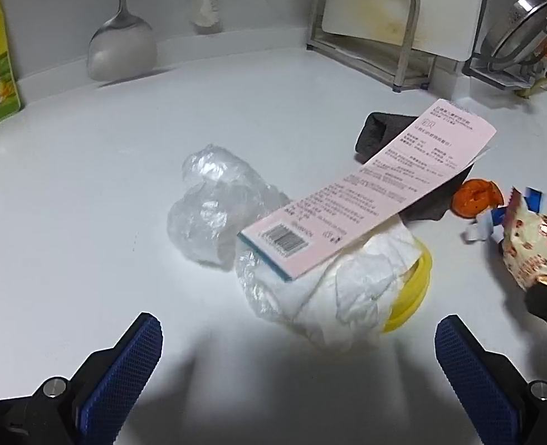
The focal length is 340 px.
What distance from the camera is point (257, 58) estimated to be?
500mm

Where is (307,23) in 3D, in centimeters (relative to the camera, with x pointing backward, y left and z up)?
(-54.6, -5.6, 36.3)

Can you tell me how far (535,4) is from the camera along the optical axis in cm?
29.1

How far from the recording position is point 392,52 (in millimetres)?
468

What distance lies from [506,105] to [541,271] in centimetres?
49.8

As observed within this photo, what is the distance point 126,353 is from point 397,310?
13.5 centimetres

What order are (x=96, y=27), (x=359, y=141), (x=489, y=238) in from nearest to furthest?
(x=489, y=238) < (x=359, y=141) < (x=96, y=27)

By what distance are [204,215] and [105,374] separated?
0.360 ft

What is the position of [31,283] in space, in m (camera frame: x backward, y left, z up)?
(-0.176, 0.156, -0.038)

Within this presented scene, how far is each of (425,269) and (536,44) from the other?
1.667 feet

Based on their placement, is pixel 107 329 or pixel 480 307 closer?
pixel 107 329

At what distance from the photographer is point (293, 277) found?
150 mm

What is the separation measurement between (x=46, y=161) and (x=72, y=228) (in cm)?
11.5

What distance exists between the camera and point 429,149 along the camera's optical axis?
21.0 centimetres

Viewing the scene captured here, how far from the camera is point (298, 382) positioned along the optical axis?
15.0cm

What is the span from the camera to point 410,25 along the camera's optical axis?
37.0cm

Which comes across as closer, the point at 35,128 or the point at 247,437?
the point at 247,437

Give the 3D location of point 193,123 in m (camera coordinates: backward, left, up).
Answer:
(-0.328, 0.081, 0.099)

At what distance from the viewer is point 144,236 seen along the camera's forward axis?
0.214 meters

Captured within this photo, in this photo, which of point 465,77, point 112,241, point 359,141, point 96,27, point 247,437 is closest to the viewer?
point 247,437

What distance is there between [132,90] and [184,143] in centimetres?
17.3

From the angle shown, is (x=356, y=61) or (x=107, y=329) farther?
(x=356, y=61)

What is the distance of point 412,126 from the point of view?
0.225 m
